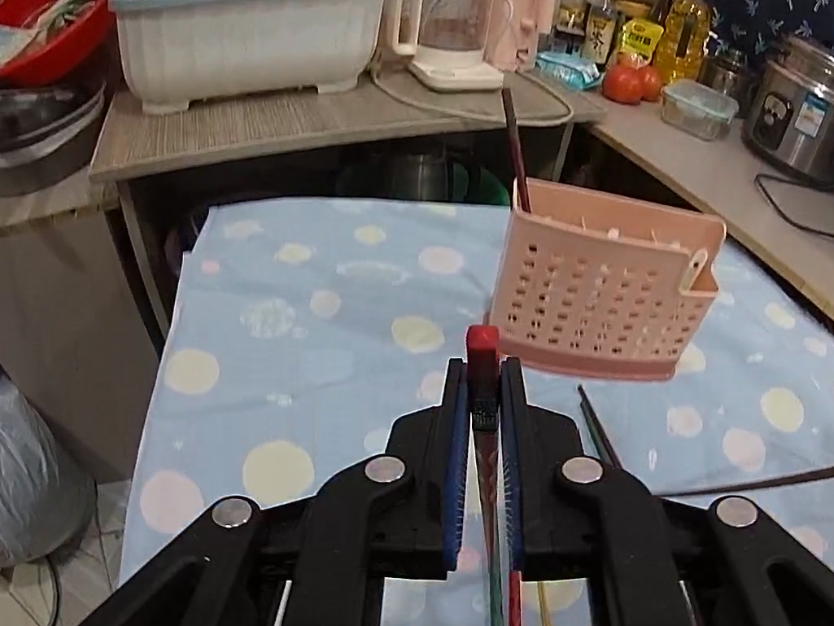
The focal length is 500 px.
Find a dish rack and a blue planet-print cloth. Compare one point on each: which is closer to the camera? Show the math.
Dish rack: pixel (606, 284), depth ≈ 37.6 cm
Blue planet-print cloth: pixel (321, 317), depth ≈ 43.3 cm
Comparison: 37.6 < 43.3
Closer: dish rack
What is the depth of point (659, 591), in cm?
4.6
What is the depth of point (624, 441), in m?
0.375
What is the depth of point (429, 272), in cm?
51.3
